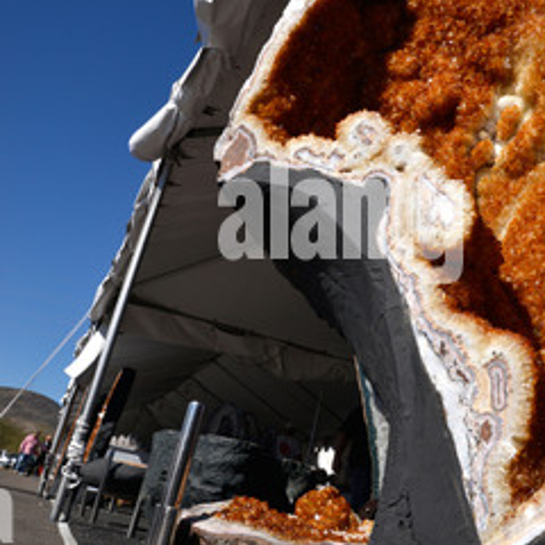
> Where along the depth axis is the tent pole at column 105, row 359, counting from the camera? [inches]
Approximately 198 in
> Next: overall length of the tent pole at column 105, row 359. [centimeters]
Approximately 224 cm
